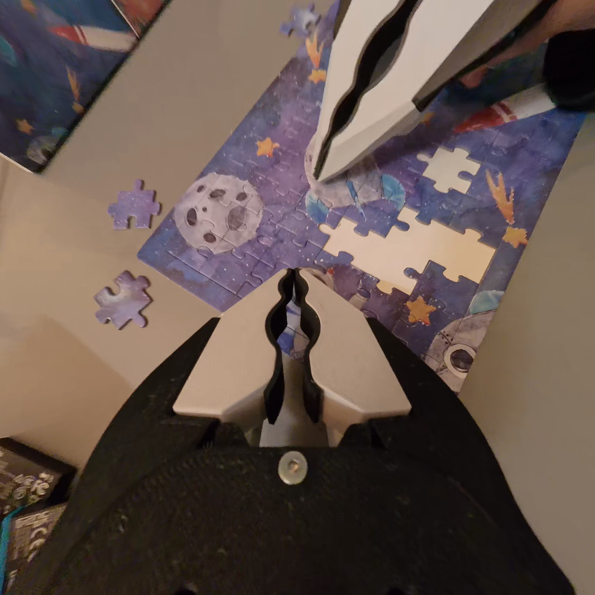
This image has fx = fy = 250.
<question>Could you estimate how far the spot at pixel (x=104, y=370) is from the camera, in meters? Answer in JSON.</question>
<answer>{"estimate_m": 0.154}</answer>
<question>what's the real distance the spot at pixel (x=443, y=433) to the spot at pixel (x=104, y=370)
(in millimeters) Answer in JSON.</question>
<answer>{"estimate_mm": 181}</answer>
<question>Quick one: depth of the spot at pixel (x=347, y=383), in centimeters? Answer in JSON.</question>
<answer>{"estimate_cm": 7.2}</answer>
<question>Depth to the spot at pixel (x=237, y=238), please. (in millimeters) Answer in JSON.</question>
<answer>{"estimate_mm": 169}</answer>
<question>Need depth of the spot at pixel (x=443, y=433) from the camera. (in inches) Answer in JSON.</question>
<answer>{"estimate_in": 2.4}</answer>
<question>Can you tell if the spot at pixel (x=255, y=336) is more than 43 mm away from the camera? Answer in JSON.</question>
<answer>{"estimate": true}</answer>
